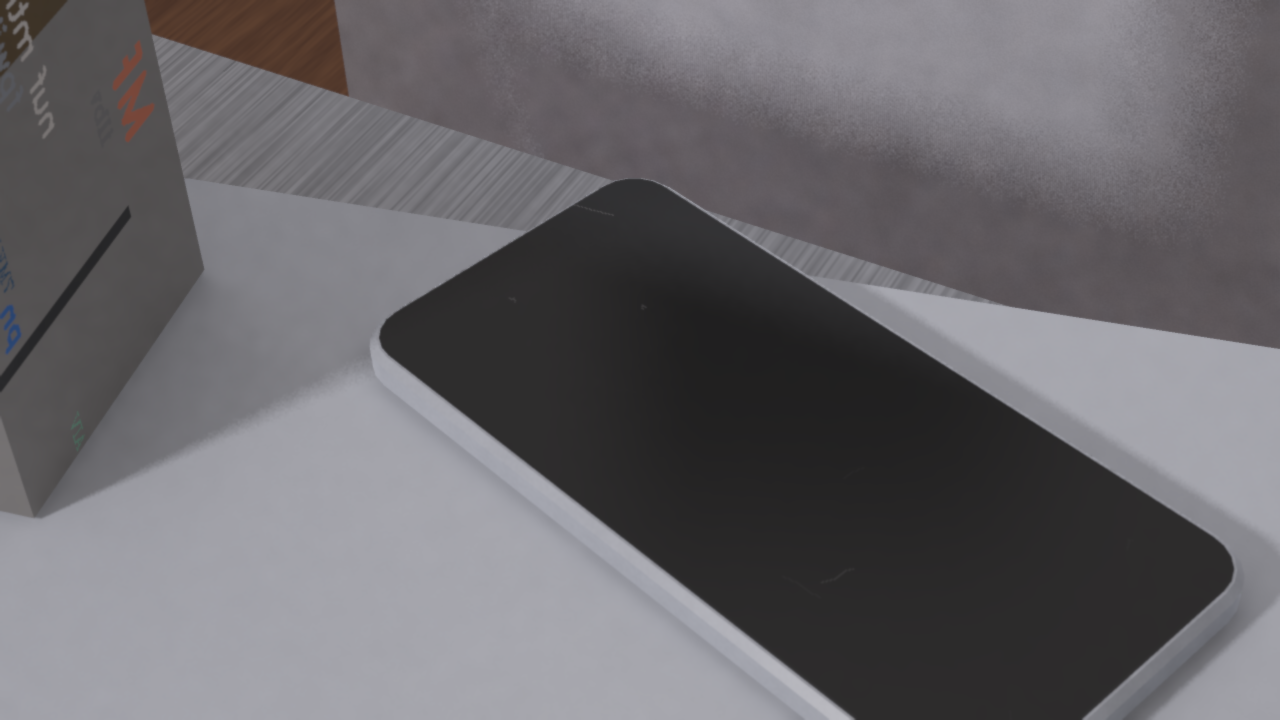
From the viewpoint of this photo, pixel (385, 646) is 36.4 centimeters away.
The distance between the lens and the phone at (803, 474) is 38.0 centimeters.
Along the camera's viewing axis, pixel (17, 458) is 37.8 centimeters out.
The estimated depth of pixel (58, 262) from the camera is 37.9 centimeters.
